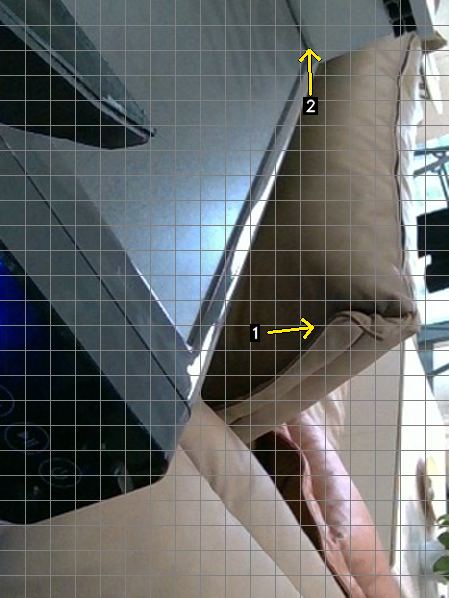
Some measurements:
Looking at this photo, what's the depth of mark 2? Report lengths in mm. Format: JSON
{"result_mm": 658}
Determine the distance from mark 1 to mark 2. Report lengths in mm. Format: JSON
{"result_mm": 278}
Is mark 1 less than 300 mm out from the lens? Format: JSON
{"result": false}
